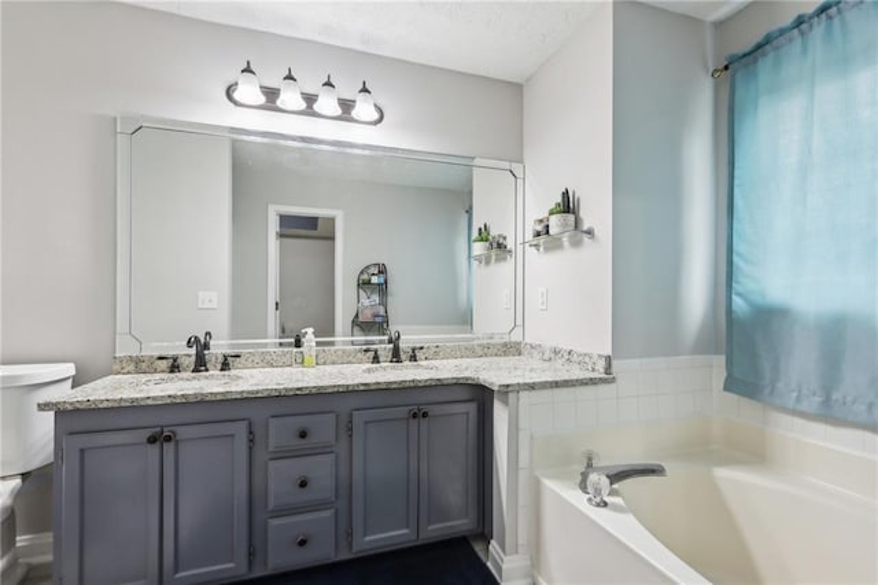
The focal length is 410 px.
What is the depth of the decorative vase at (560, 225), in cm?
203.5
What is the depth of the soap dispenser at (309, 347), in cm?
211.5
